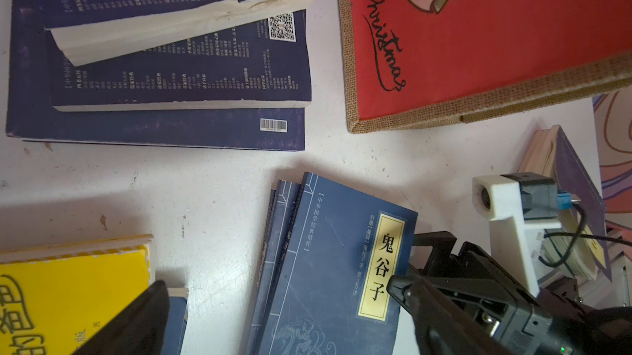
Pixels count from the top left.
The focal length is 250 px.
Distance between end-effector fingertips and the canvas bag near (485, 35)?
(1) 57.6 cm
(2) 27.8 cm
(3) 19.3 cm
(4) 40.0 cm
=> 3
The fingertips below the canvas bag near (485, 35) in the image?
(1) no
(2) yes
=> 2
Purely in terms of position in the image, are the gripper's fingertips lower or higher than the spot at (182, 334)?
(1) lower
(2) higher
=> 2
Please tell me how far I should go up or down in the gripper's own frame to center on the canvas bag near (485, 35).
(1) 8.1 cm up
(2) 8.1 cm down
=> 1
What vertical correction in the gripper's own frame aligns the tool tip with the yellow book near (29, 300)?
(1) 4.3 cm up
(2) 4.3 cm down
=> 2
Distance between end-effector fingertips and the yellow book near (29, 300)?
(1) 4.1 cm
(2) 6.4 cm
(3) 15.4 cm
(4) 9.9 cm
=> 3
